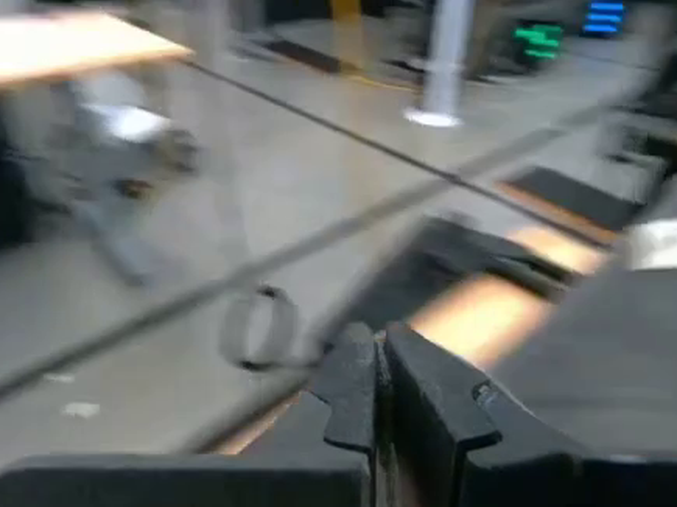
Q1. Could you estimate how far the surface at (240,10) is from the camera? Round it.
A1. Maybe 486 centimetres.

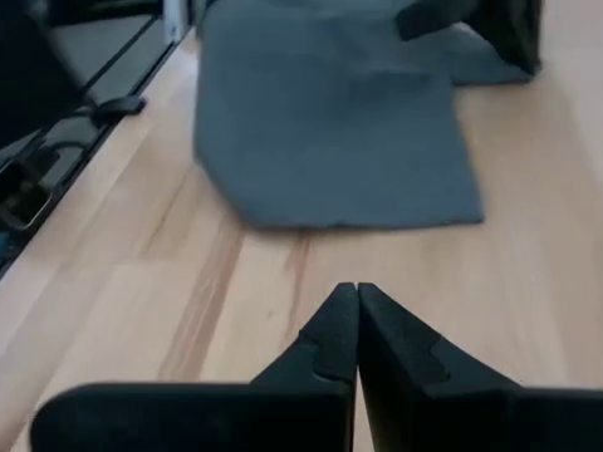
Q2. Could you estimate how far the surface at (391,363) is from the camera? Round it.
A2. Maybe 7 centimetres.

